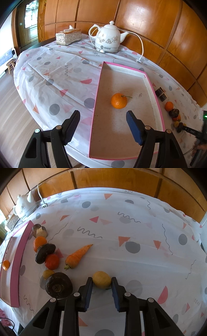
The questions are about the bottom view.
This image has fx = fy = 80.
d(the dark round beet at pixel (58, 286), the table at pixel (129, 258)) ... 5.0 inches
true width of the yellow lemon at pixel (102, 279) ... 1.2 inches
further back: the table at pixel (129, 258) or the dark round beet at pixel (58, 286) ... the table
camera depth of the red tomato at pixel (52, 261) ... 4.9 inches
